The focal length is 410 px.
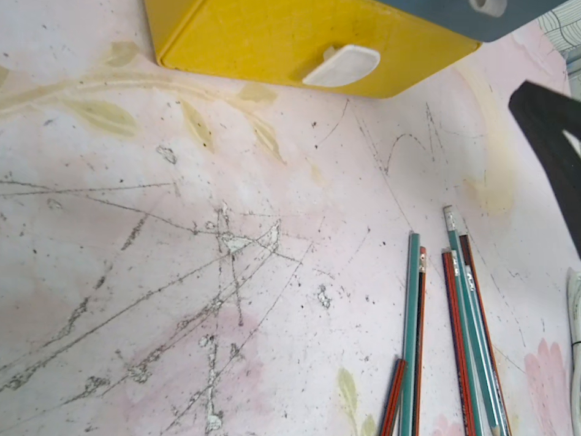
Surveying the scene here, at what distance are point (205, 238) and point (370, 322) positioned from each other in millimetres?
121

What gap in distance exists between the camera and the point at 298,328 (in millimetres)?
218

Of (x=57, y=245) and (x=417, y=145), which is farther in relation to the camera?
(x=417, y=145)

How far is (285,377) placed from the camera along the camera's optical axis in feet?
0.670

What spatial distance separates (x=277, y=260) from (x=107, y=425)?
0.107m

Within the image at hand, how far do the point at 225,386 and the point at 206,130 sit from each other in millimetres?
116

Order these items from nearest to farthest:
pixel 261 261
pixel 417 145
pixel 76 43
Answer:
pixel 76 43, pixel 261 261, pixel 417 145

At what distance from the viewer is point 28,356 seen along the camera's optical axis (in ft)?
0.451

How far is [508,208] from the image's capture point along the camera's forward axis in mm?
435

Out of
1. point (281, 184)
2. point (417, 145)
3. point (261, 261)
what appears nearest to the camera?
point (261, 261)

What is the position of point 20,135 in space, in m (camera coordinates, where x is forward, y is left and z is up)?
(0.154, 0.100, 0.028)

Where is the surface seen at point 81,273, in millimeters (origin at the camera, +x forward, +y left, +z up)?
(155, 80, -20)

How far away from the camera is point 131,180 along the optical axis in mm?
177

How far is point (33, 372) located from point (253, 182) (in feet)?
0.417

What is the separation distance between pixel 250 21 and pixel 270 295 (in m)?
0.118

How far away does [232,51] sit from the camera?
199 mm

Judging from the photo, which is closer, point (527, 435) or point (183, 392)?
point (183, 392)

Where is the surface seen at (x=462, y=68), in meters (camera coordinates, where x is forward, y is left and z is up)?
(0.434, -0.173, 0.139)

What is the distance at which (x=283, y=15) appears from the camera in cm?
18.1

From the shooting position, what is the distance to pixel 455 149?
1.264 ft

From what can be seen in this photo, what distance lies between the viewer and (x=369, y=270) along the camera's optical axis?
0.266 m

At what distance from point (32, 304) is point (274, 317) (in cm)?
10.8

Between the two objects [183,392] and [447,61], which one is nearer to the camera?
[183,392]
